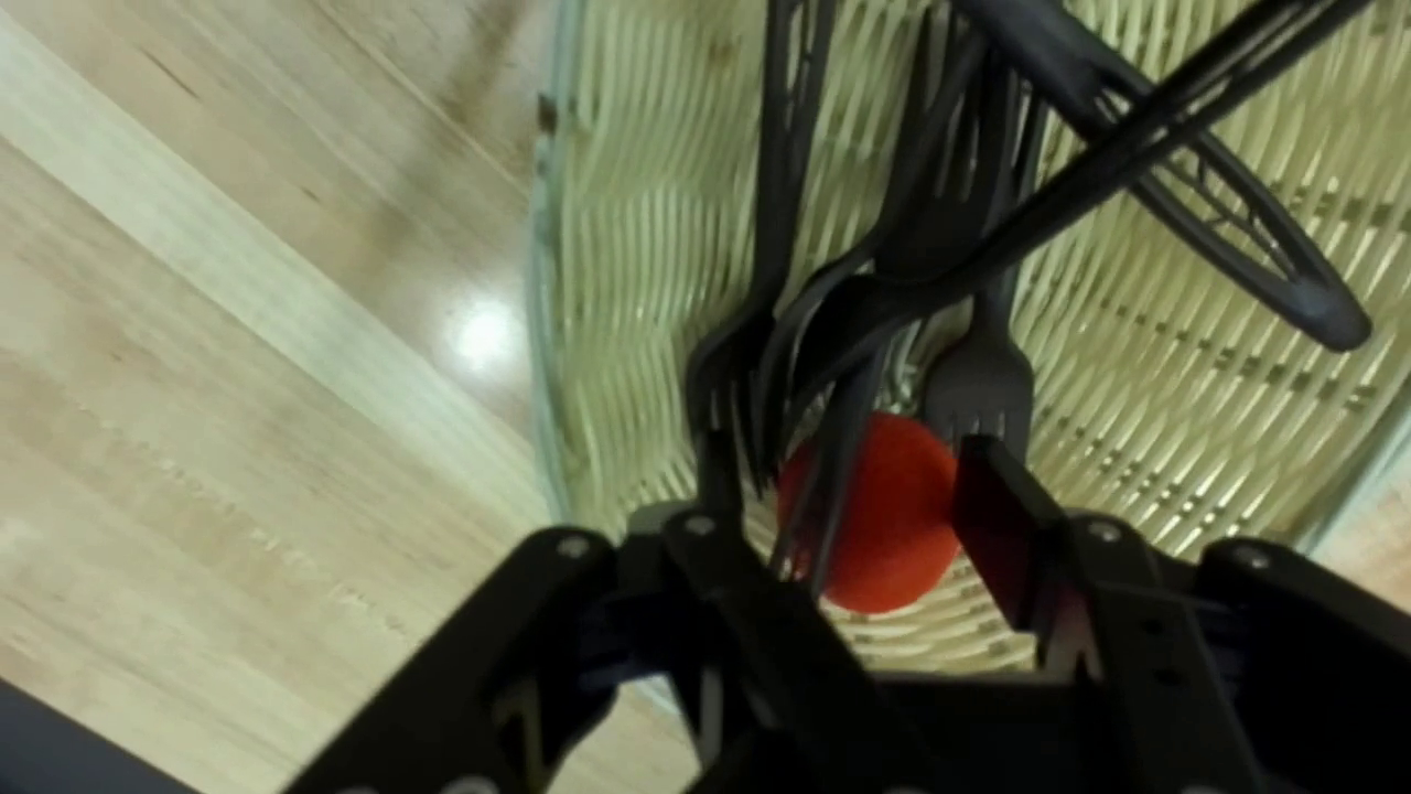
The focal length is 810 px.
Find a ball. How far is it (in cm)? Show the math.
Pixel: (898, 518)
Edge pixels: (847, 505), (953, 533)
Span in pixels = sqrt((953 - 847)^2 + (533 - 505)^2) = 110 px
Real span ≈ 2.2 cm
Depth = focal length * real span / span in pixels = 810 * 2.2 / 110 = 16.2 cm
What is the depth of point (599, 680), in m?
0.12
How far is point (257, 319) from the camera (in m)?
0.21
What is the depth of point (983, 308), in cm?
19.2
